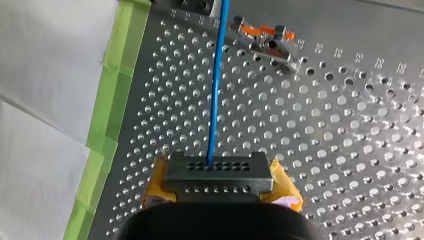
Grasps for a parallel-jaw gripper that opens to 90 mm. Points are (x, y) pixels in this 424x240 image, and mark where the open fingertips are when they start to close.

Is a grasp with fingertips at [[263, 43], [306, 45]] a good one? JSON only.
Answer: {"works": false, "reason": "finger_hits_object"}

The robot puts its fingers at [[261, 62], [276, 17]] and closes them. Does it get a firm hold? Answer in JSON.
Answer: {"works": true}

